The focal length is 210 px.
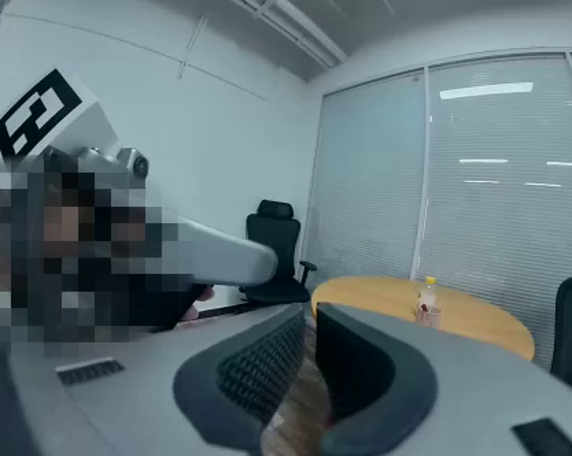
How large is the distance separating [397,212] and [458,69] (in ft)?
4.117

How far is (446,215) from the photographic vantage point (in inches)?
45.76

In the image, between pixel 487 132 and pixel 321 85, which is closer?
pixel 487 132

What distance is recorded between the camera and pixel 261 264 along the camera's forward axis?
0.125 meters

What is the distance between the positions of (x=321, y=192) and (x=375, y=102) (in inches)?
39.34

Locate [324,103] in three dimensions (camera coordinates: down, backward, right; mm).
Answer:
(-1351, -1975, 401)

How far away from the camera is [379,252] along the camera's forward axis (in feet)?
5.083

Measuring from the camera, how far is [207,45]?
4.669 ft

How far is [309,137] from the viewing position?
211.3cm

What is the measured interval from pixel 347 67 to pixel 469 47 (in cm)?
121.0

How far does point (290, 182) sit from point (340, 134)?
0.738 meters

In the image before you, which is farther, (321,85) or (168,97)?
(321,85)

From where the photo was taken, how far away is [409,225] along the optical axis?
4.493 feet

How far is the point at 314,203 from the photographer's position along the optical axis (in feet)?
6.777

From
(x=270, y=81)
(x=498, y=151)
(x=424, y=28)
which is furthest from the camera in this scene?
(x=270, y=81)

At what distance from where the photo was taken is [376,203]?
156.6 cm

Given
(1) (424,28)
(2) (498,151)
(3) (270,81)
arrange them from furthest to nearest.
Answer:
(3) (270,81) > (1) (424,28) > (2) (498,151)

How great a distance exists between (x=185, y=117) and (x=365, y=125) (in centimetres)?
156.1

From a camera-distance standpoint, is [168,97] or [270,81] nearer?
[168,97]

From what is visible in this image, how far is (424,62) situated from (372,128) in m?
0.732

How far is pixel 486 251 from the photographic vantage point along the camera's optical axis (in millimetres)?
969

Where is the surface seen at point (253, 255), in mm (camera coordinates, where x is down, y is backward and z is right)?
(16, -122, -19)

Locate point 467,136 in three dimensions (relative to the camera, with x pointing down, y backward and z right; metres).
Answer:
(-0.591, -1.013, 1.224)
